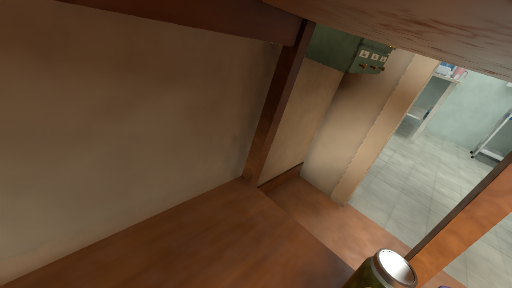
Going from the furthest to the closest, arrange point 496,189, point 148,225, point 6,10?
point 148,225
point 496,189
point 6,10

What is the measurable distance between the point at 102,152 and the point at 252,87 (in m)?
0.418

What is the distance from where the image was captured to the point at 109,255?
47.4 centimetres

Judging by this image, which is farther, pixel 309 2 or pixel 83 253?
pixel 83 253

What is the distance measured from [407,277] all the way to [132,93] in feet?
2.070

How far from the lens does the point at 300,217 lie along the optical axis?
1154 millimetres

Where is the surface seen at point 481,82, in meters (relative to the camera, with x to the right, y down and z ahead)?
(3.060, -0.835, 3.058)

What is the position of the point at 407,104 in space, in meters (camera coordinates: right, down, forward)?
(0.675, -0.176, 1.004)

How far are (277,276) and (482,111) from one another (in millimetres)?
4084

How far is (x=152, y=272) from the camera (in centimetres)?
46.9

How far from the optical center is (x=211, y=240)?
22.39 inches

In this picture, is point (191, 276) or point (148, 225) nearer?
point (191, 276)

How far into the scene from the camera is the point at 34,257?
1.491 feet

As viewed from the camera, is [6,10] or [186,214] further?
[186,214]

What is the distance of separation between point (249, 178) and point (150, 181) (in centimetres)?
34.0

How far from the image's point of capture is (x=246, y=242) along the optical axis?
59.2 cm

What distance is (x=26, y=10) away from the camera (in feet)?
0.910

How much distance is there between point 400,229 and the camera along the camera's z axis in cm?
129.7

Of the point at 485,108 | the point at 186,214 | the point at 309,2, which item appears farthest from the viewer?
the point at 485,108

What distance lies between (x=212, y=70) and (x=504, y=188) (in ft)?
1.999

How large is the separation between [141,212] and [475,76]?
4280 mm

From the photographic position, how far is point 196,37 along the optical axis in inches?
18.12

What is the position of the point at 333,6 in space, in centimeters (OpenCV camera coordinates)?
(6.3, -11.2, 18.4)
